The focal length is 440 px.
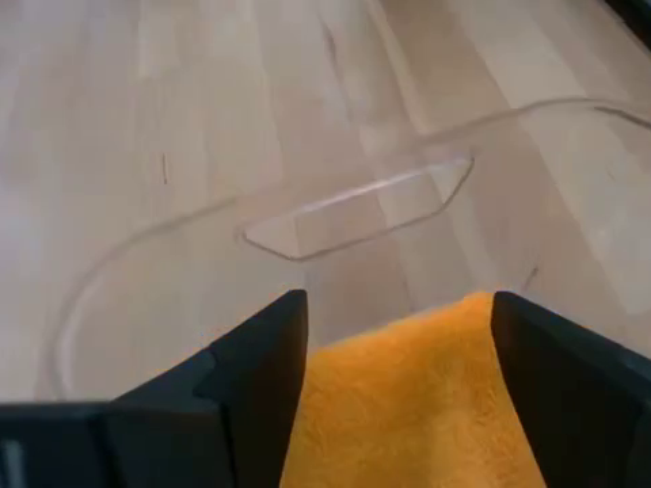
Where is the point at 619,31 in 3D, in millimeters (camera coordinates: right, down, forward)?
(202, -147, 285)

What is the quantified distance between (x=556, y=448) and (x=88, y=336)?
0.228 metres

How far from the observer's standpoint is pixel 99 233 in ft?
0.889

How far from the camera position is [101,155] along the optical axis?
1.010ft

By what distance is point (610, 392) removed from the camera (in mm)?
61

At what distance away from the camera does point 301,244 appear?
0.241m

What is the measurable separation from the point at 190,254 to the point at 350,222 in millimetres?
90

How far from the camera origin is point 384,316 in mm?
210

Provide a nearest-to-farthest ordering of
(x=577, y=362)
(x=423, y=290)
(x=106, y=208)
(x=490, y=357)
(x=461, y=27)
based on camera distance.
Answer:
(x=577, y=362)
(x=490, y=357)
(x=423, y=290)
(x=106, y=208)
(x=461, y=27)

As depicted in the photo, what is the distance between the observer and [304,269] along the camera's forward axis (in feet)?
0.764

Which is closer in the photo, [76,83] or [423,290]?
[423,290]

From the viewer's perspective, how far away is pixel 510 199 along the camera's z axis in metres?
0.231

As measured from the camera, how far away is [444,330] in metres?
0.115

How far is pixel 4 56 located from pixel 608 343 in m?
0.479

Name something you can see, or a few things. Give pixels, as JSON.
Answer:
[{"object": "top orange towel", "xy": [407, 395]}]

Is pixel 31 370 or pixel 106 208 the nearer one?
pixel 31 370

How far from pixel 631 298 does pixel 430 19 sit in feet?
0.807

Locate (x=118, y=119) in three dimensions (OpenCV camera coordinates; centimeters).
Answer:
(-14.5, -8.8, 32.4)
